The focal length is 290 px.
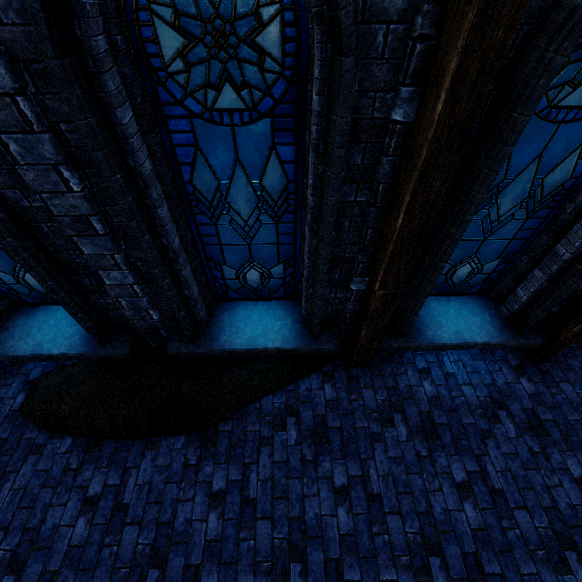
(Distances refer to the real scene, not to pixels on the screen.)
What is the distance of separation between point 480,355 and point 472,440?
1.42 metres

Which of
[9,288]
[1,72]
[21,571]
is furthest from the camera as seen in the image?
[9,288]

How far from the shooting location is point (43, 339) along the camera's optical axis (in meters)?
4.16

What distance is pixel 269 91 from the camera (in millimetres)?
2400

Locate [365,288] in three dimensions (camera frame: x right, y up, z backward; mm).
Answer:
(931, 29, -3654)

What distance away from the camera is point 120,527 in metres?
3.31

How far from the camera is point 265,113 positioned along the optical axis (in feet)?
8.28

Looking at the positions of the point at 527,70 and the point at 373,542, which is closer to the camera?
the point at 527,70

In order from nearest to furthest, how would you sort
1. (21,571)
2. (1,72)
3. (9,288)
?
(1,72) < (21,571) < (9,288)

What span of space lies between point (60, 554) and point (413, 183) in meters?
5.12

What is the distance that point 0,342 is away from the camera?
4129 millimetres

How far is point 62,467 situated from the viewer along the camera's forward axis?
3689 mm

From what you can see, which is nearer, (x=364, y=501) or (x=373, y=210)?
(x=373, y=210)

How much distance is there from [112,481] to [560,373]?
6551mm

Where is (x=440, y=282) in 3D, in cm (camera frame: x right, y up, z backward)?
(222, 13, -432)

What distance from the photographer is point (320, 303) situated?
138 inches

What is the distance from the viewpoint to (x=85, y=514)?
11.1ft

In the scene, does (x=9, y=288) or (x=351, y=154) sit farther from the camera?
(x=9, y=288)

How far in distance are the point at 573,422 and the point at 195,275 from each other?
559cm

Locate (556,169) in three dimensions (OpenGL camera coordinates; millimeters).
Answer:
(2742, 1256, -3010)

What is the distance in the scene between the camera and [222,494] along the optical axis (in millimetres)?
3516

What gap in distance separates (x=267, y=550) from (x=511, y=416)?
12.0ft

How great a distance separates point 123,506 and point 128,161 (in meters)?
3.81
